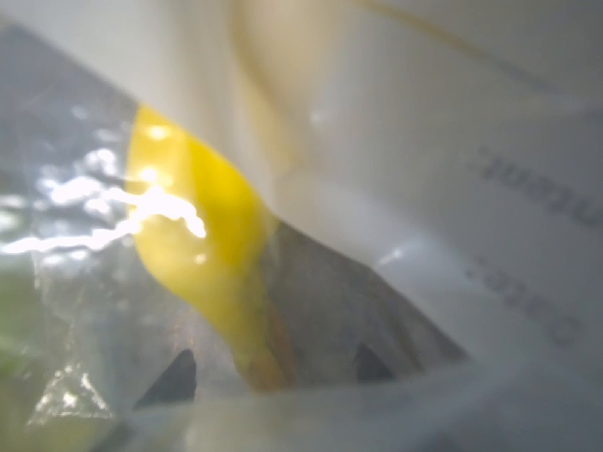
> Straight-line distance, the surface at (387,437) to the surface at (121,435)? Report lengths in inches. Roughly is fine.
Around 3 in
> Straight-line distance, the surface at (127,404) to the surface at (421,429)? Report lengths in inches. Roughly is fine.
Around 5 in
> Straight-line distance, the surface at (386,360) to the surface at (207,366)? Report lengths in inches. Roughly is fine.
Around 3 in
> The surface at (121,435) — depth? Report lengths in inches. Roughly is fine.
Around 2 in
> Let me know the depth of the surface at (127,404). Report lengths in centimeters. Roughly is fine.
Around 12 cm
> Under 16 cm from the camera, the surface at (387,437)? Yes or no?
Yes
